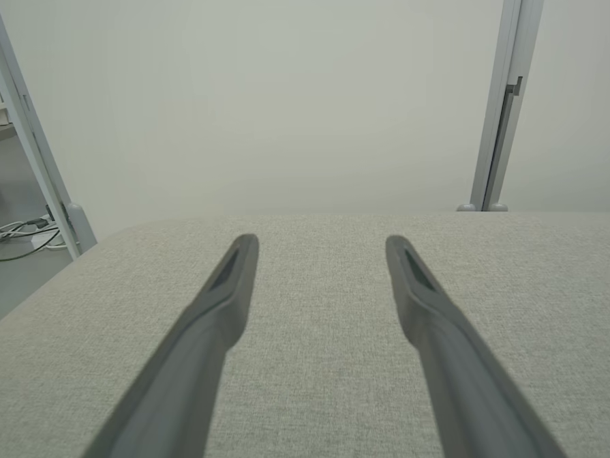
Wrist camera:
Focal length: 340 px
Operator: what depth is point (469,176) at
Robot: 0.687 meters
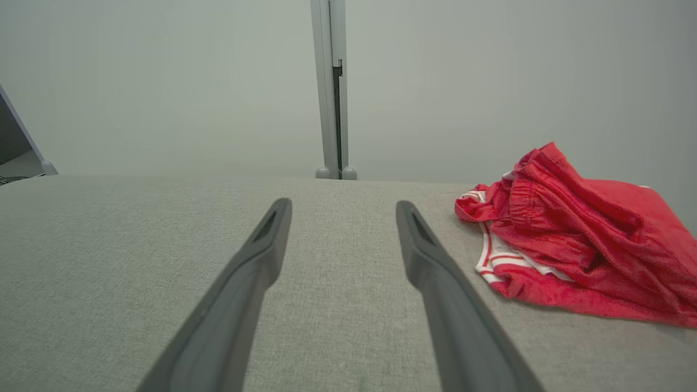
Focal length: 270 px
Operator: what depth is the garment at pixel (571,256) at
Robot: 0.201 meters
